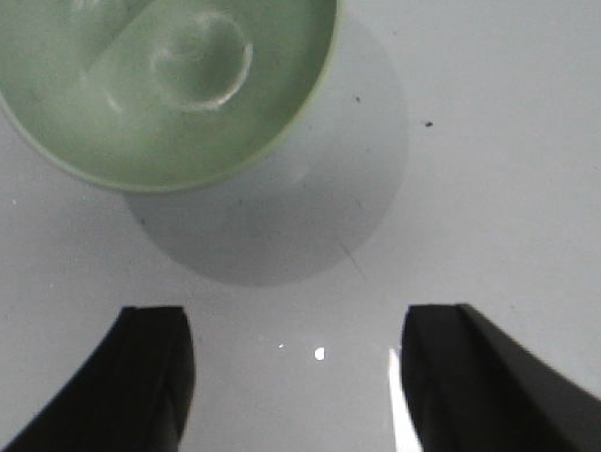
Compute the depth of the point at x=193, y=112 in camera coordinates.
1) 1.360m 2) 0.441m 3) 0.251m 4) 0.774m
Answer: 3
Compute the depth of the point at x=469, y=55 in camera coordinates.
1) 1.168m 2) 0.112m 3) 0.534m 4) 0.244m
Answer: 4
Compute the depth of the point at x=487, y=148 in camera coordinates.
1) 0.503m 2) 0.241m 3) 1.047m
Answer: 2
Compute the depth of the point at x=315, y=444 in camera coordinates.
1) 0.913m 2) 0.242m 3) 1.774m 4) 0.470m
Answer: 2
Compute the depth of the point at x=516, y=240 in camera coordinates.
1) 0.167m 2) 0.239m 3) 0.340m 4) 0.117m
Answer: 2
